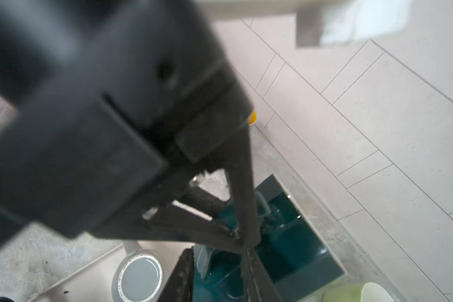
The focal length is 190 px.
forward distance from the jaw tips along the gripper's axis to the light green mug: 137 mm
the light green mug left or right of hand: Right
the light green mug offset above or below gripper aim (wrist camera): Down by 293 mm
